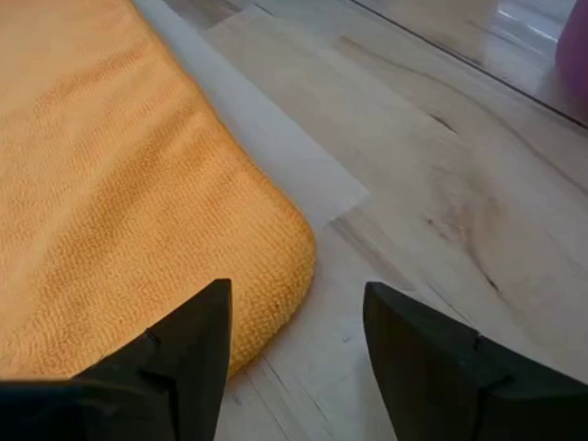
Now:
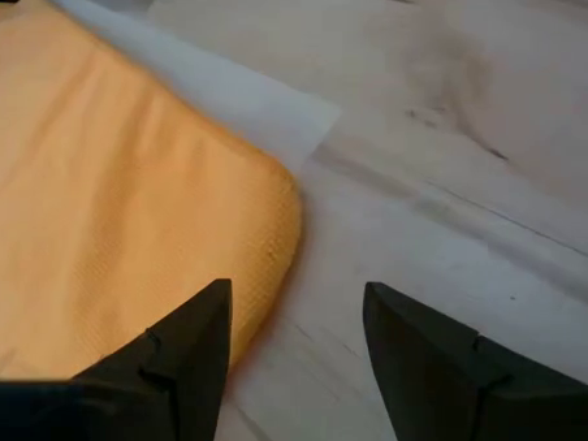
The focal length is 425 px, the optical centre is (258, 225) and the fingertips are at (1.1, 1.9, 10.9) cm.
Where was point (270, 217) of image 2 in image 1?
[281, 263]
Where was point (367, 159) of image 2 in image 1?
[380, 245]
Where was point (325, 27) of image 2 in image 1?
[375, 120]
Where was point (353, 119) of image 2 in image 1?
[378, 205]
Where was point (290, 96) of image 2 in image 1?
[327, 164]
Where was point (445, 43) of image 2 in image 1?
[472, 176]
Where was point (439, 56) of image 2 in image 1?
[464, 184]
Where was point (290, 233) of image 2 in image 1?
[297, 289]
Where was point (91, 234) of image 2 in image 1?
[88, 212]
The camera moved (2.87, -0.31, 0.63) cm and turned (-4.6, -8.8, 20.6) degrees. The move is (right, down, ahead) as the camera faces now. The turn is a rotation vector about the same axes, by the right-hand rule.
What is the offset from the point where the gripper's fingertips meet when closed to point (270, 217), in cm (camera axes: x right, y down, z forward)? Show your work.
Match in image 1: (281, 263)
Lens distortion: small
Corrected for the turn = (281, 263) rotated by (4.6, 8.8, -20.6) degrees = (352, 207)
Disparity in x = 352 - 270 = 82 px
Pixels from centre = 352 - 258 = 94 px
Depth = (focal length * move right - pixels from centre * move ahead) / disparity = (425 * 2.87 - 94 * 0.63) / 82 = (1219.75 - 59.22) / 82 = 1160.53 / 82 = 14.2 cm
Right of the camera = (x - centre x) * depth / focal length = (270 - 258) * 14.2 / 425 = 0.4 cm
Down from the camera = (y - centre y) * depth / focal length = (217 - 225) * 14.2 / 425 = -0.3 cm
Offset = (right, down, depth) - fingertips = (0.4, -0.3, 14.2) - (1.1, 1.9, 10.9) = (-0.7, -2.2, 3.3) cm
Between the fingers? no
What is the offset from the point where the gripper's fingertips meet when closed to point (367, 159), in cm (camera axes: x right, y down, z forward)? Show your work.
Match in image 1: (380, 245)
Lens distortion: small
Corrected for the turn = (380, 245) rotated by (4.6, 8.8, -20.6) degrees = (447, 153)
Disparity in x = 447 - 367 = 80 px
Pixels from centre = 447 - 258 = 189 px
Depth = (focal length * move right - pixels from centre * move ahead) / disparity = (425 * 2.87 - 189 * 0.63) / 80 = (1219.75 - 119.07) / 80 = 1100.68 / 80 = 13.8 cm
Right of the camera = (x - centre x) * depth / focal length = (367 - 258) * 13.8 / 425 = 3.5 cm
Down from the camera = (y - centre y) * depth / focal length = (159 - 225) * 13.8 / 425 = -2.1 cm
Offset = (right, down, depth) - fingertips = (3.5, -2.1, 13.8) - (1.1, 1.9, 10.9) = (2.4, -4.0, 2.9) cm
Between the fingers? no
